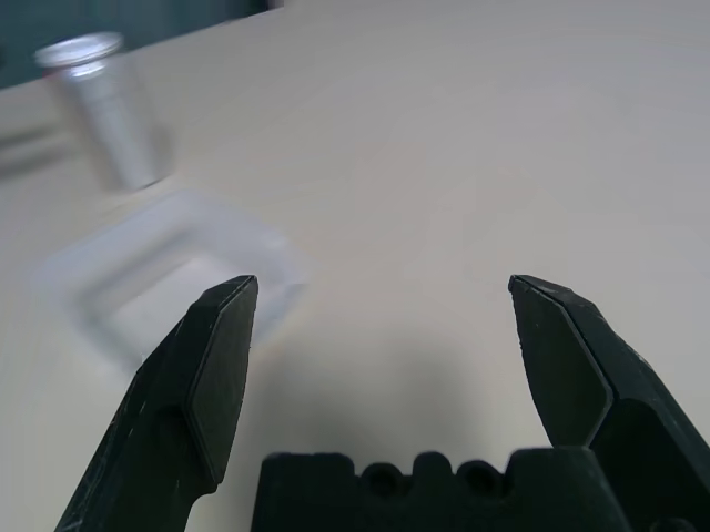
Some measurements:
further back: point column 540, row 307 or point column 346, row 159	point column 346, row 159
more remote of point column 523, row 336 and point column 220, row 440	point column 523, row 336
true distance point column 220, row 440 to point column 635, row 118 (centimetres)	39.4
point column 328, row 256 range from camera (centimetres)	25.6
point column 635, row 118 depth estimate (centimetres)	34.5
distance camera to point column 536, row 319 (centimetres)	10.8
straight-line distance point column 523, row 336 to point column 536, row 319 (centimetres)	0.9
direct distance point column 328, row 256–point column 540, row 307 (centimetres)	16.1
